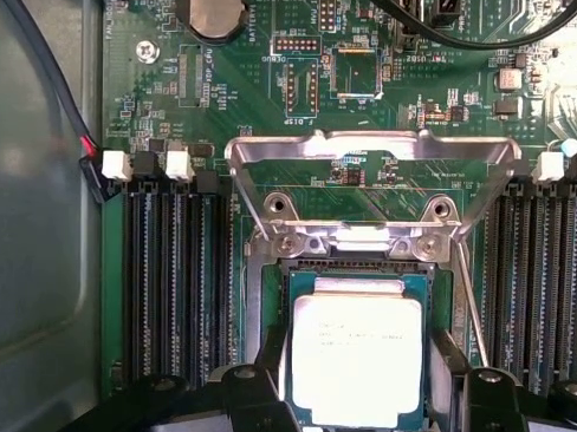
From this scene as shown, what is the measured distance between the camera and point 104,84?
16.8cm

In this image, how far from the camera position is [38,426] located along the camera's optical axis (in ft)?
0.478

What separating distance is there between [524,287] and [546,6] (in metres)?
0.095

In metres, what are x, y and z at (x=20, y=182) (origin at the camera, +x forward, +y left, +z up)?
(0.133, 0.074, 0.009)

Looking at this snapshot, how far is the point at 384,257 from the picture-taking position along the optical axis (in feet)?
0.505

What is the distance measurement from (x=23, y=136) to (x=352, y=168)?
9.9 centimetres

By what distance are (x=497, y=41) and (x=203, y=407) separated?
0.469 feet

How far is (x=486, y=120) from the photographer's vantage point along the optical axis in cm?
15.3

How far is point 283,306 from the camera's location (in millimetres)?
161

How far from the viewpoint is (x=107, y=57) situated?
0.548ft

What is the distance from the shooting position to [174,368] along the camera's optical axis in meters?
0.168

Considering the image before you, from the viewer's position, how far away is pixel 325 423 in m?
0.152

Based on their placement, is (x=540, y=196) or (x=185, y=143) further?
(x=185, y=143)

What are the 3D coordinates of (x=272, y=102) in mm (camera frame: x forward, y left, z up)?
(161, 5, 39)

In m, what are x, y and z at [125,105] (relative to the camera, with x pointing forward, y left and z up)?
(0.167, 0.057, 0.039)

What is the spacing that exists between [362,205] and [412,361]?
0.054 meters

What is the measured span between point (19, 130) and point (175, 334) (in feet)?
0.269

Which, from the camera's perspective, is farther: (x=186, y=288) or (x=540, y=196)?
(x=186, y=288)

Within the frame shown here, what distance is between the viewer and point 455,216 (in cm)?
15.5

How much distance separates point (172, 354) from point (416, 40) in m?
0.138
